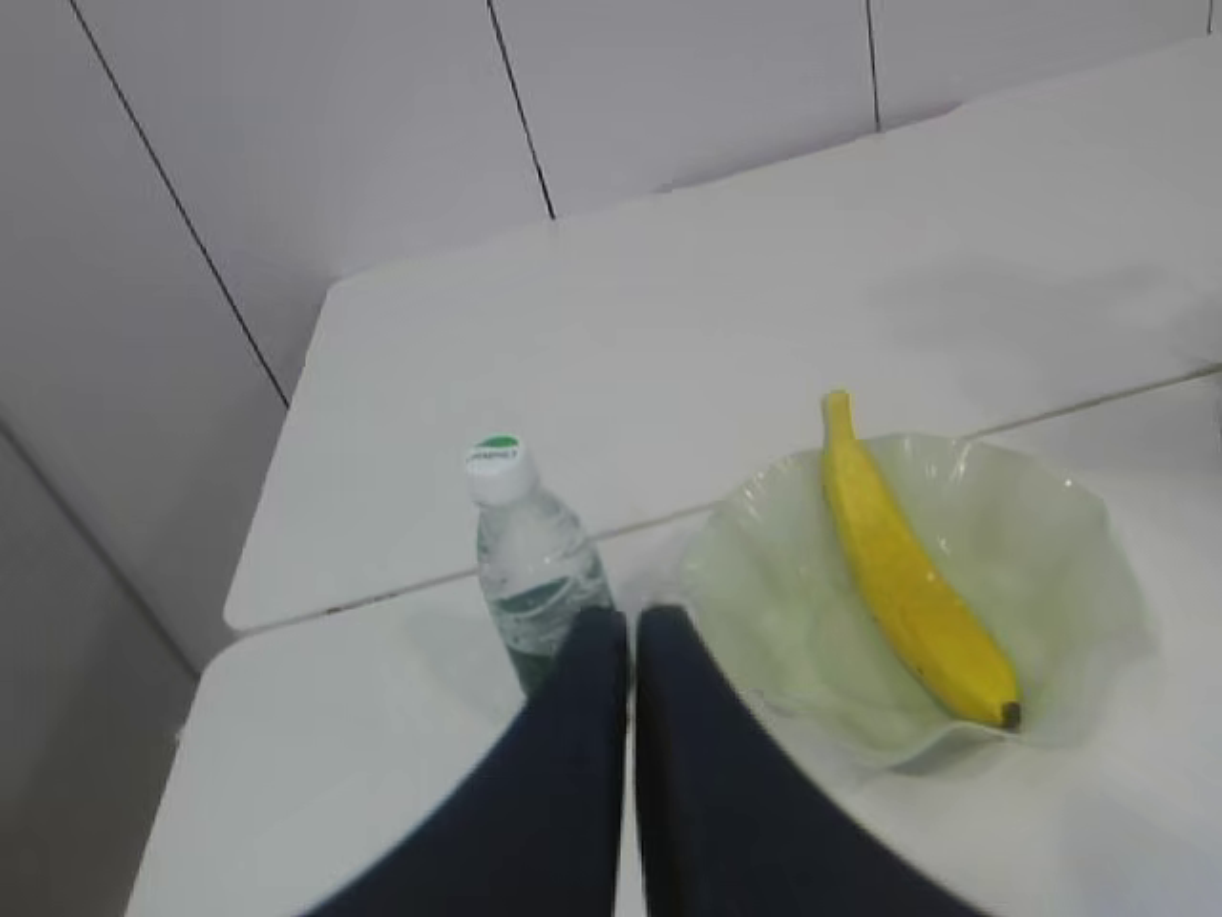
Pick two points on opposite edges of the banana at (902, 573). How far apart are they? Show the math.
True size: about 3.9 cm
Opposite edges: (864, 597), (929, 557)
Size in pixels = sqrt((929 - 864)^2 + (597 - 557)^2) = 76 px
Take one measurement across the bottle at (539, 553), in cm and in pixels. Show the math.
True size: about 5.1 cm
Opposite edges: (480, 578), (584, 535)
Size in pixels = sqrt((584 - 480)^2 + (578 - 535)^2) = 113 px
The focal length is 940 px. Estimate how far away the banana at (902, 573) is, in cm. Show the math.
Depth = focal length * true size / size in pixels = 940 * 3.9 / 76 = 48.2 cm
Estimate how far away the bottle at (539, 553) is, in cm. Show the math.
Depth = focal length * true size / size in pixels = 940 * 5.1 / 113 = 42.4 cm
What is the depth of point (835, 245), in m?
0.897
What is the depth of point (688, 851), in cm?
6.9
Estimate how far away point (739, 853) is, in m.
0.068
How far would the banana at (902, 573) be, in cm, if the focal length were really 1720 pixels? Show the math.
Depth = focal length * true size / size in pixels = 1720 * 3.9 / 76 = 88.3 cm
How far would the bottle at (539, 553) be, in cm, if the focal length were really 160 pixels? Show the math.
Depth = focal length * true size / size in pixels = 160 * 5.1 / 113 = 7.2 cm
